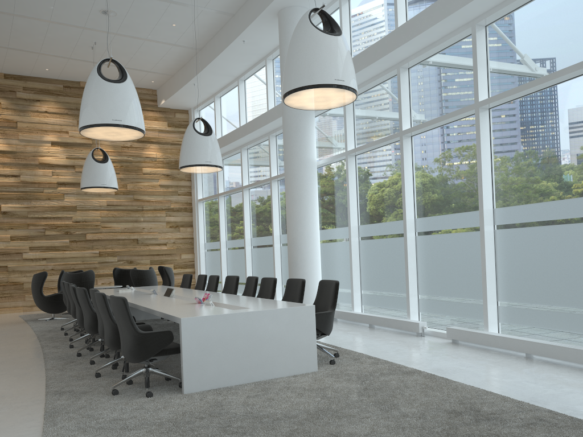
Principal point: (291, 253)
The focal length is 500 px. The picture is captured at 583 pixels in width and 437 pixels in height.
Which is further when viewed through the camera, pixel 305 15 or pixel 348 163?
pixel 348 163

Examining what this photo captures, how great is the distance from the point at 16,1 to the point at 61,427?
32.3ft

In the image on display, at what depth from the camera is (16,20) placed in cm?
1111

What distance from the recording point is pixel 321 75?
543cm

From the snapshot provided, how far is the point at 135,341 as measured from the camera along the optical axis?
479 centimetres

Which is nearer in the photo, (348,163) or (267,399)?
(267,399)

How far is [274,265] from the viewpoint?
1222 cm

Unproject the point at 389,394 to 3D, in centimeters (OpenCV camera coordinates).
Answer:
(87, 127, 452)

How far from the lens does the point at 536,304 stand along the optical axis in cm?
610

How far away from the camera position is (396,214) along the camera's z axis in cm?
849

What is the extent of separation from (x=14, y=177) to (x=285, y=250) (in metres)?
8.16

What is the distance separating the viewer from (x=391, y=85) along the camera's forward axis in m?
8.49

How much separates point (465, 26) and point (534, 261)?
326 centimetres

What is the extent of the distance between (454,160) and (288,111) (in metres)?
3.84

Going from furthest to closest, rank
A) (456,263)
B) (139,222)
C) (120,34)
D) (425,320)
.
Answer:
(139,222) → (120,34) → (425,320) → (456,263)

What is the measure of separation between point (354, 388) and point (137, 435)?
2.01 metres

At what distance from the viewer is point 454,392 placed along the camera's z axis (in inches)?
178

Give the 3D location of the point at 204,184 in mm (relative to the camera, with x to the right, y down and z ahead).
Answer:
(-2797, -2222, 16157)

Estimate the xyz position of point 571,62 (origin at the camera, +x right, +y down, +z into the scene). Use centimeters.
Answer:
(309, -210, 556)

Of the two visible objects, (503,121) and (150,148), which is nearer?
(503,121)

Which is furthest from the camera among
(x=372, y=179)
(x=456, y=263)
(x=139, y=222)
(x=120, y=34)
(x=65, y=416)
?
(x=139, y=222)

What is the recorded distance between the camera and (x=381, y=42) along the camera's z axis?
25.6 ft

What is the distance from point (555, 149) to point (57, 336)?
8354 mm
